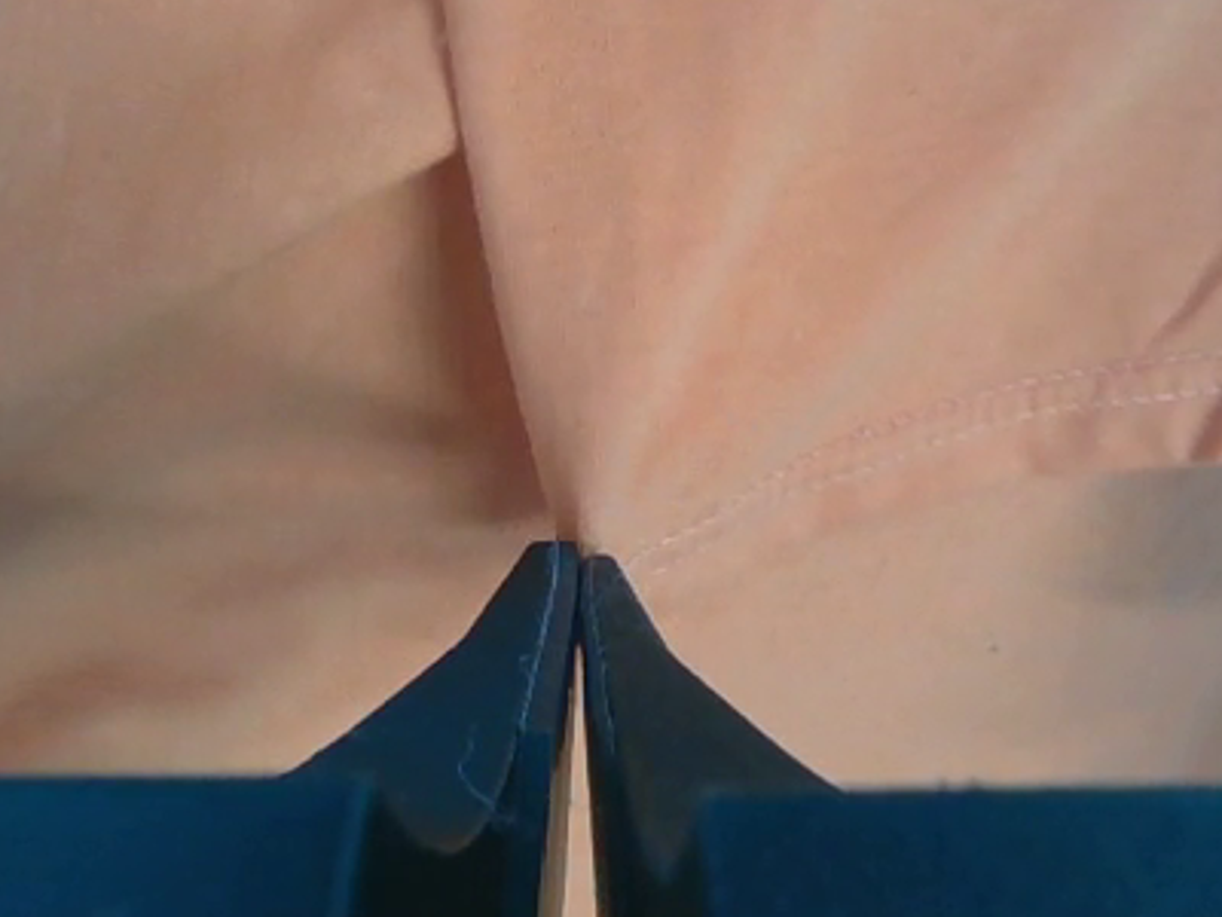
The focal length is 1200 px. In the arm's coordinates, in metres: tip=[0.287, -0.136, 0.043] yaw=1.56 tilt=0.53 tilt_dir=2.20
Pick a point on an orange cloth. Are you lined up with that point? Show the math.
Orange cloth: at (294, 151)
Where the gripper would land: (474, 441)
Error right in the picture ~ -0.021 m
Error up in the picture ~ 0.047 m
Picture right, in the arm's axes = (cos(yaw), sin(yaw)) = (cos(1.56), sin(1.56)) = (0.011, 1.000)
Picture up, in the arm's axes = (-sin(yaw), cos(yaw)) = (-1.000, 0.011)
Move = error right * picture right + error up * picture up = -0.021 * (0.011, 1.000) + 0.047 * (-1.000, 0.011) = (-0.047, -0.020) m
Goal = tip + move = (0.287, -0.136) + (-0.047, -0.020) = (0.240, -0.156) m
Length of the move = sqrt((-0.047)**2 + (-0.020)**2) = 0.051 m
Lined up (within 0.02 m)? 0.051 >= 0.02, so no
